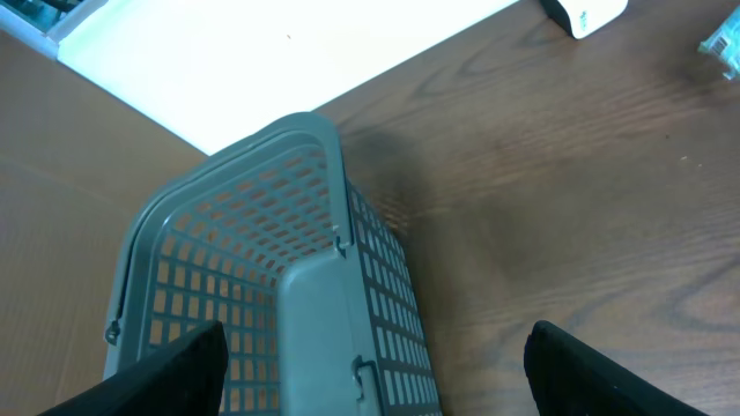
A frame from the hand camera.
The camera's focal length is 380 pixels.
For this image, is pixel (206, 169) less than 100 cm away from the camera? Yep.
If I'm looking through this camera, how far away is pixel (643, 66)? Roughly 52.5 cm.
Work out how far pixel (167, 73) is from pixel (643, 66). Roughly 79.2 cm.
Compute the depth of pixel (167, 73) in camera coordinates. Roughly 70.2 cm.
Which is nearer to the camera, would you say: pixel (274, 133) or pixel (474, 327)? Pixel (274, 133).
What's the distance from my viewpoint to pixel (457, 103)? Roughly 64.4 cm.
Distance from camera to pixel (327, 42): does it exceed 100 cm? Nope.
